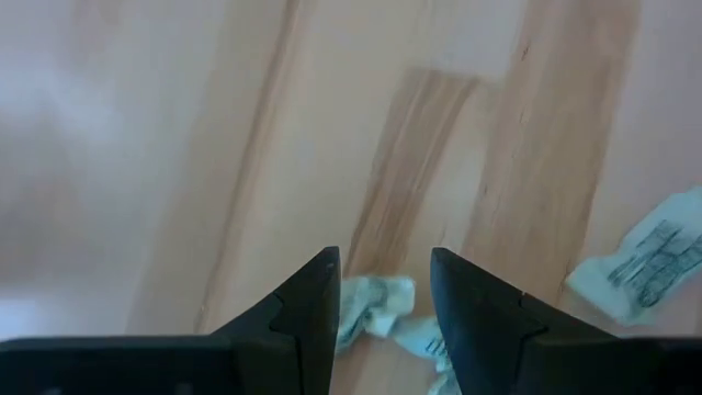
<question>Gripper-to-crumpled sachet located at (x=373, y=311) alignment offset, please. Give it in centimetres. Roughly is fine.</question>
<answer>Left by 0 cm / down by 3 cm</answer>
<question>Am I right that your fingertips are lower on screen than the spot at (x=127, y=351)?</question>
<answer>No</answer>
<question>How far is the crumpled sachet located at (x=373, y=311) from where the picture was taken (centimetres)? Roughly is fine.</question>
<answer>14 cm</answer>
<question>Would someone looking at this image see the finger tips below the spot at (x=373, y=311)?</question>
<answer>No</answer>
